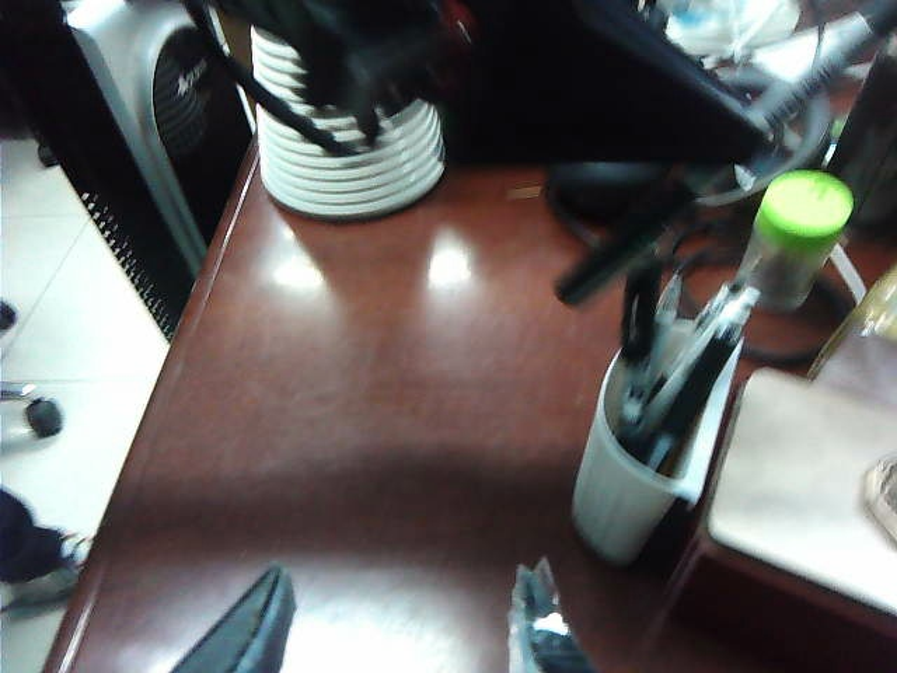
**Question:** What side-to-side motion aligns the claw with the pen holder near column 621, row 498?
**Answer:** 0.080 m right

**Question:** How far forward is the pen holder, measured from the fingertips along where the gripper points?
**Answer:** 0.145 m

